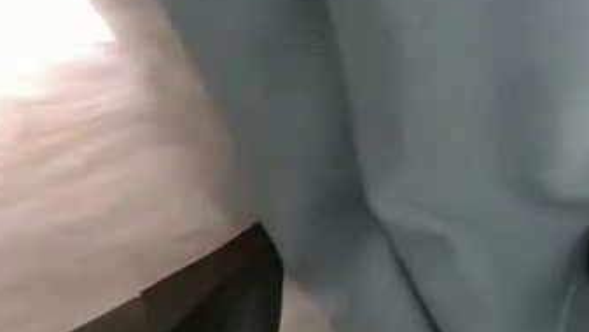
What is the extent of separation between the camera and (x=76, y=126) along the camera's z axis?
100mm

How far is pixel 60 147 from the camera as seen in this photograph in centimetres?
10.0

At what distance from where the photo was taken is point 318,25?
0.095m

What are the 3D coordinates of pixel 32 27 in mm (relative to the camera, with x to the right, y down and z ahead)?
(-41, -22, 97)

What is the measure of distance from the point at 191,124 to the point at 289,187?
2.1 centimetres

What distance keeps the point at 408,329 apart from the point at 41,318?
63 mm

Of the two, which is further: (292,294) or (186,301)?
(292,294)

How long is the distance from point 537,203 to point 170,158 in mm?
68

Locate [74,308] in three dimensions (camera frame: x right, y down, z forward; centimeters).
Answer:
(-3.7, 2.4, 10.3)

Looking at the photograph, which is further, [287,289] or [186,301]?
[287,289]

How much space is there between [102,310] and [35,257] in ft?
0.046

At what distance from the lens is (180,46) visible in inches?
4.05

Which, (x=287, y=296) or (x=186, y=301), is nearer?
(x=186, y=301)

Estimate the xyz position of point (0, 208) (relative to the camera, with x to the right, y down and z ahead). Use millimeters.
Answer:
(-46, 7, 98)

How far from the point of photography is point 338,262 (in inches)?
4.16

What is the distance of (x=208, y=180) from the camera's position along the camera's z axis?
0.353 feet

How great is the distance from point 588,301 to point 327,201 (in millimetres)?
57

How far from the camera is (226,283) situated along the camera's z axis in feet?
0.271

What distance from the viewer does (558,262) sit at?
105 millimetres

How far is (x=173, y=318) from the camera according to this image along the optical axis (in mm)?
72
